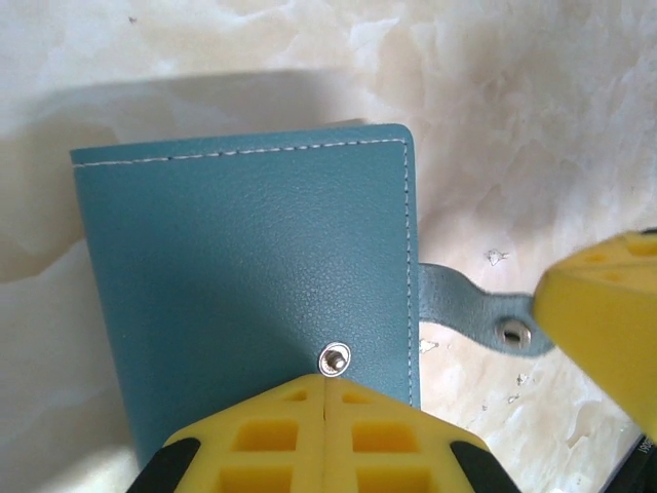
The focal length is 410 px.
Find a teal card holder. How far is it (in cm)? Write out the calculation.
Position in the image: (247, 252)
Endpoints: (103, 308), (417, 257)
Size in pixels = sqrt((417 - 103)^2 + (308 - 257)^2) = 318 px
True size ≈ 6.9 cm
Depth = focal length * true size / size in pixels = 410 * 6.9 / 318 = 8.9 cm
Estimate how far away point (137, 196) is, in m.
0.073
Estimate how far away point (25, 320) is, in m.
0.079
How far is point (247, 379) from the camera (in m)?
0.086
